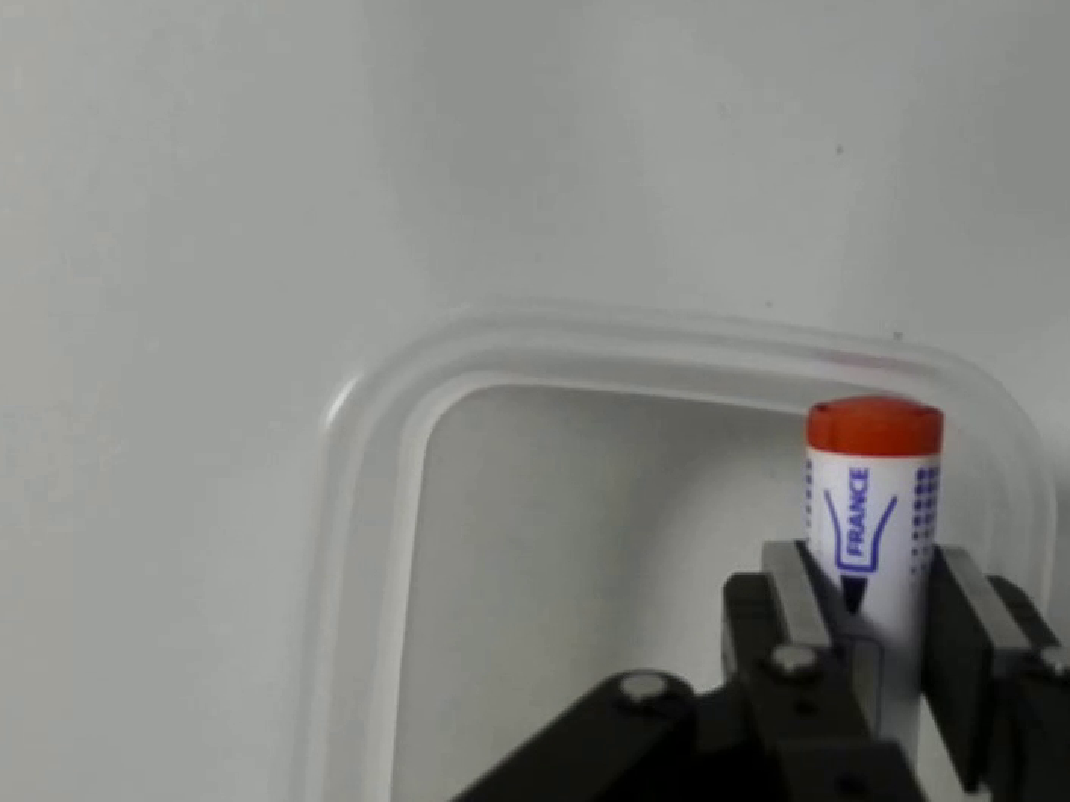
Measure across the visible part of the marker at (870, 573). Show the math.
Physical span ~ 1.5 cm
Endpoints: (819, 570), (927, 578)
Span in pixels = sqrt((927 - 819)**2 + (578 - 570)**2) = 108 px
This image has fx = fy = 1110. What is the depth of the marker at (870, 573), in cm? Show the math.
Distance from the camera = focal length * physical span / span in pixels = 1110 * 1.5 / 108 = 15.4 cm
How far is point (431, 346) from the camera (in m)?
0.196
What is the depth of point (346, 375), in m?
0.194
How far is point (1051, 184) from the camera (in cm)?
21.9
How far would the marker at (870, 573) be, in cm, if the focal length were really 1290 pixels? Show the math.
Distance from the camera = focal length * physical span / span in pixels = 1290 * 1.5 / 108 = 17.9 cm
